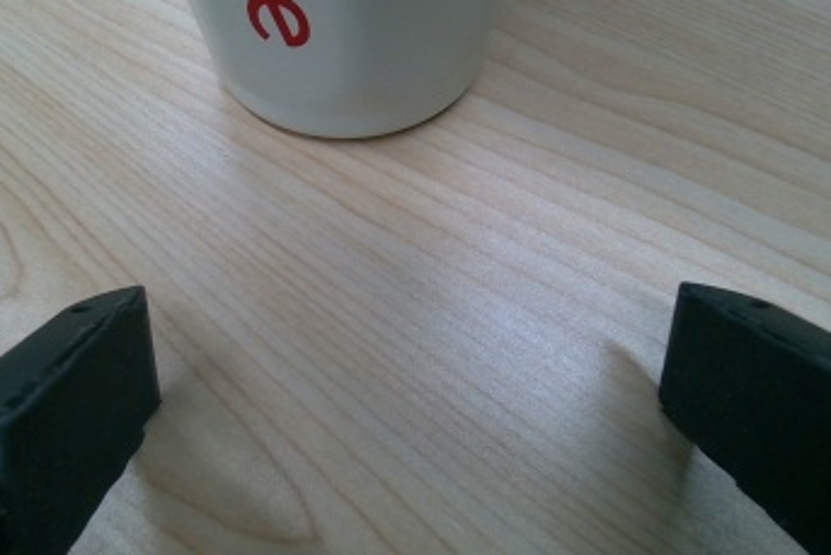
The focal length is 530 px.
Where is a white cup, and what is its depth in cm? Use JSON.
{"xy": [345, 49], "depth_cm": 9.4}
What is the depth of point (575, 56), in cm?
13.1
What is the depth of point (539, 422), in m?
0.091
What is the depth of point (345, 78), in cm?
10.1
